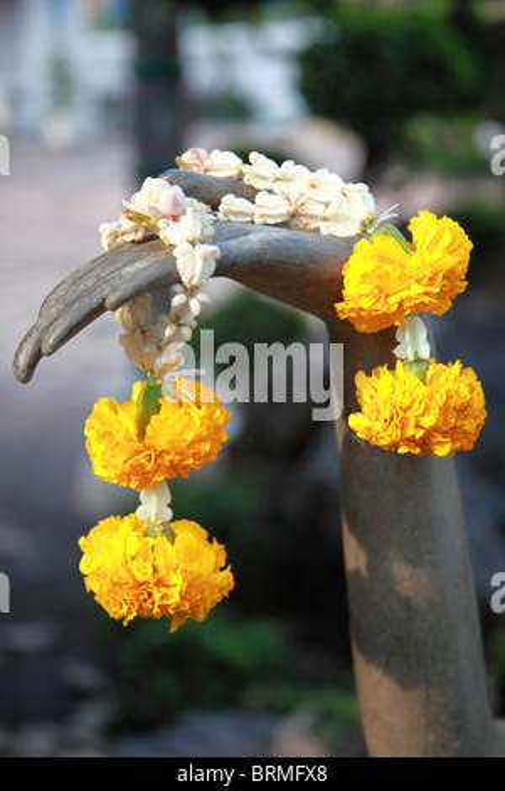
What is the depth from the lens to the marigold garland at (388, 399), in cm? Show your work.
Opposite edges: (197, 147), (197, 621)
Actual size across the view ~ 17.8 cm
Size in pixels = 621 - 147 = 474 px
Focal length ~ 1420 px
Depth = focal length * actual size / size in pixels = 1420 * 17.8 / 474 = 53.3 cm
